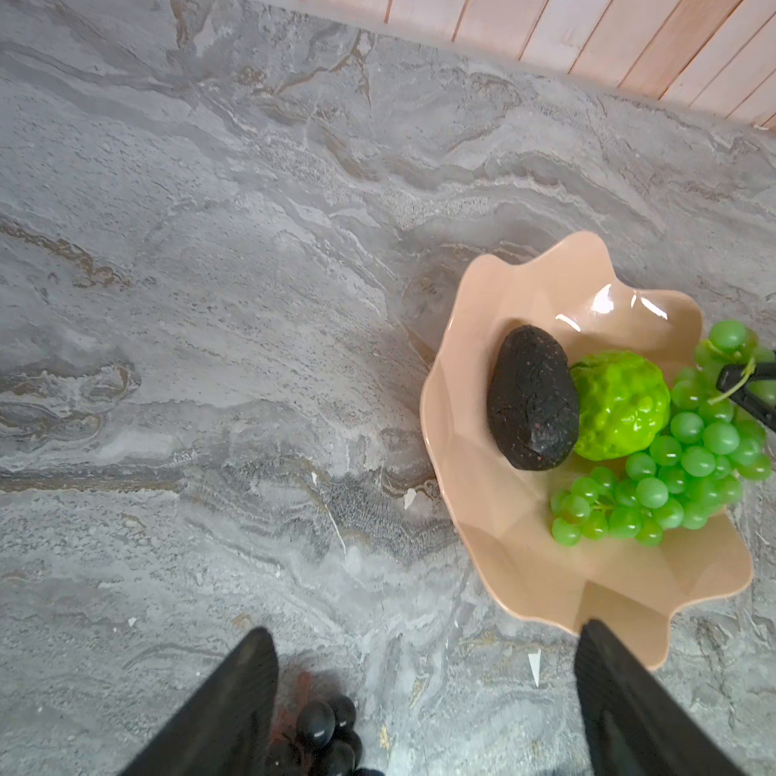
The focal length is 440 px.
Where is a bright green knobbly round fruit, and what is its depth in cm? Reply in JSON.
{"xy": [621, 386], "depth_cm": 27.2}
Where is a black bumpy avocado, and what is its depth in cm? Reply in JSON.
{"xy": [535, 399], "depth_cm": 26.8}
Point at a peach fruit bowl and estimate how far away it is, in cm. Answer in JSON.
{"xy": [621, 583], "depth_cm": 27.8}
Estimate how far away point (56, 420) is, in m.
0.232
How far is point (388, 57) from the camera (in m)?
0.373
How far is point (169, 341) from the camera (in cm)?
26.0
